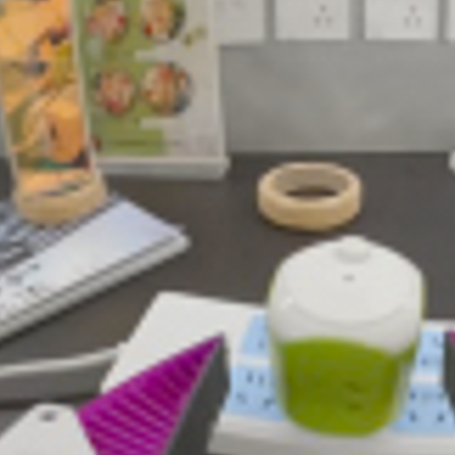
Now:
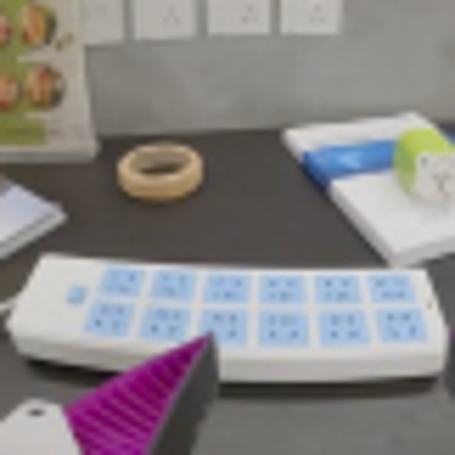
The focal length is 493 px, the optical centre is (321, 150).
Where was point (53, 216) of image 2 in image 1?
[172, 241]
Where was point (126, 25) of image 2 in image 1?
[268, 22]
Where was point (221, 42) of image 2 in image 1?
[380, 47]
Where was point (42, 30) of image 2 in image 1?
[166, 22]
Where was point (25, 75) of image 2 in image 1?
[143, 74]
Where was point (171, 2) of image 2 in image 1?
out of view
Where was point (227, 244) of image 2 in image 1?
hidden
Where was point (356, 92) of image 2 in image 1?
out of view
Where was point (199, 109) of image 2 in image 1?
[349, 126]
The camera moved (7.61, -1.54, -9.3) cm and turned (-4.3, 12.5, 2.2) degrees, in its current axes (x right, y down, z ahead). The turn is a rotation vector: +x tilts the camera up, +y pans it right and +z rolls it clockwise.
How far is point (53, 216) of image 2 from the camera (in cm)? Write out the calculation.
Match in image 1: (172, 241)
Lens distortion: too large to triangulate
Depth by eye ≈ 46.9 cm
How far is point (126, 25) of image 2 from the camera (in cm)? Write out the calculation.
Match in image 1: (268, 22)
Lens distortion: too large to triangulate
Depth by eye ≈ 62.3 cm
